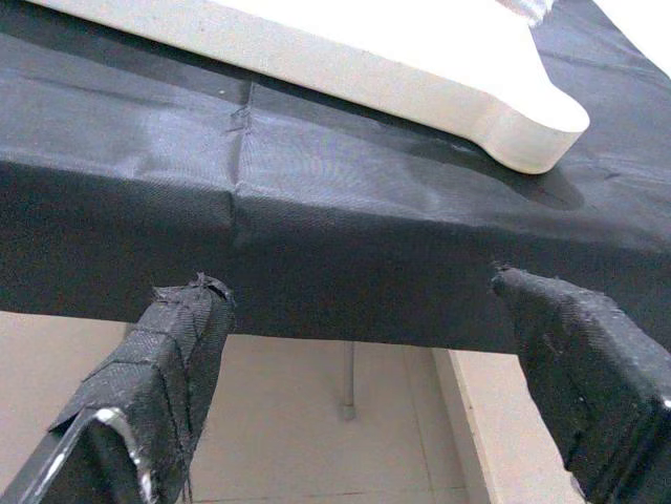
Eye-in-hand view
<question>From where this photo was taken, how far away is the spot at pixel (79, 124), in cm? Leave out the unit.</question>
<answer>19.7</answer>
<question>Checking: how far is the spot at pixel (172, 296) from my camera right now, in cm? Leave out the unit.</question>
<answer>8.4</answer>
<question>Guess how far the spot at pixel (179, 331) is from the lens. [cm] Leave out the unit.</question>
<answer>7.4</answer>
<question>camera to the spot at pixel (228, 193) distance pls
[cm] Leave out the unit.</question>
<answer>19.5</answer>
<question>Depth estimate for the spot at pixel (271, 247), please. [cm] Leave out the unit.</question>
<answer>20.6</answer>
